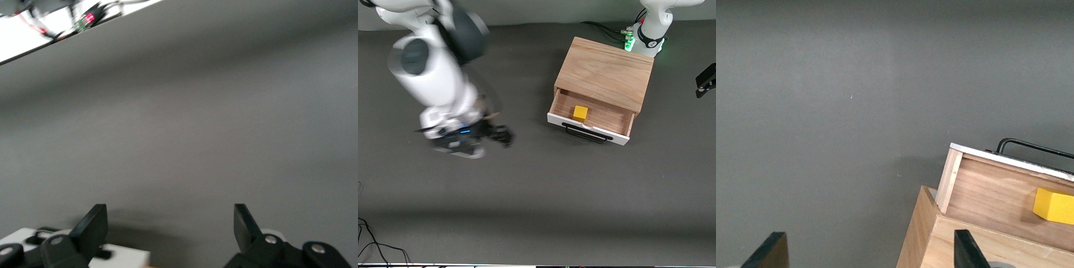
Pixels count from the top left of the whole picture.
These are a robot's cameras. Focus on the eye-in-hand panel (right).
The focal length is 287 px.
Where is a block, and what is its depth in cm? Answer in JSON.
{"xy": [1056, 205], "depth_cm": 47.4}
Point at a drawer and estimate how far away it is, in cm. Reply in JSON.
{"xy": [1020, 189], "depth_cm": 52.0}
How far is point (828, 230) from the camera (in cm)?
65.8
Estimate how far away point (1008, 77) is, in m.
0.63
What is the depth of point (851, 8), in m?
0.61
